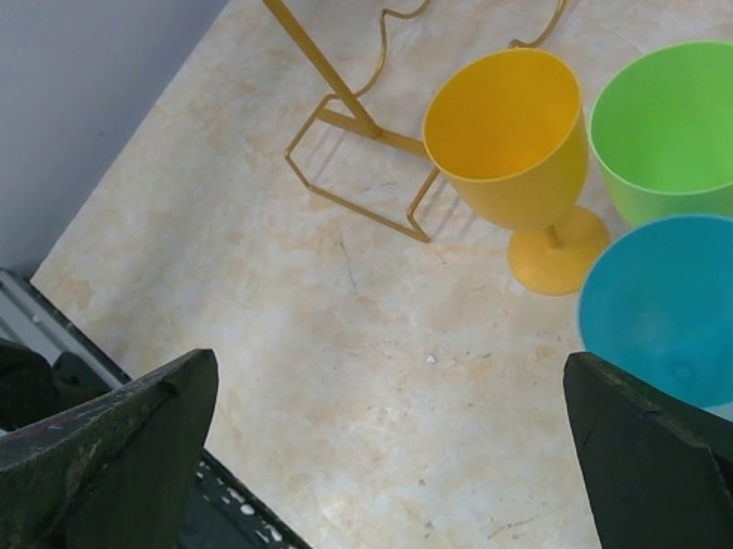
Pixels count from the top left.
Query: For this image, determine the depth of point 590,239. Answer in cm. Roughly is fine. Use a full sentence.
Result: Point 590,239 appears at a camera distance of 42 cm.
Query: Who is nearer to the camera, point 108,69 or point 330,434? Use a full sentence.
Result: For point 108,69 versus point 330,434, closer to the camera is point 330,434.
Query: am i right that point 442,364 is further from camera than point 196,249
Result: Nope.
Query: Tell me which of point 300,36 and point 33,21 sits nearer to the lens. Use a full sentence.
Result: Depth-wise, of point 300,36 and point 33,21, the nearer is point 300,36.
